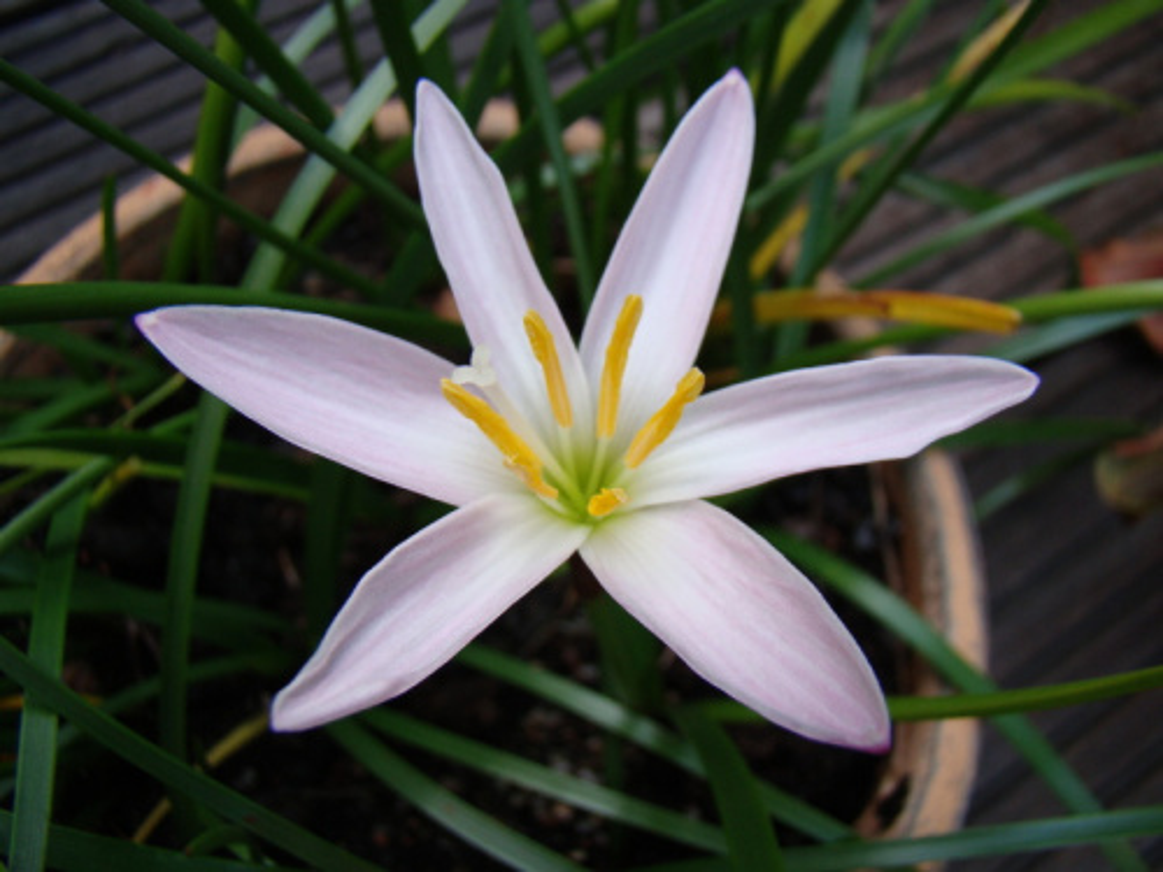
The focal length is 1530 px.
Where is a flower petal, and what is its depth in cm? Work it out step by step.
Pixel: (824, 422)
Edges: (633, 482), (1033, 375)
Size in the image = √((1033 − 633)² + (482 − 375)²) = 414 px
True size ≈ 3.5 cm
Distance = focal length × true size / size in the image = 1530 × 3.5 / 414 = 12.9 cm
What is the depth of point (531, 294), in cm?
13.7
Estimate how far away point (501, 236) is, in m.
0.14
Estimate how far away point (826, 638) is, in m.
0.12
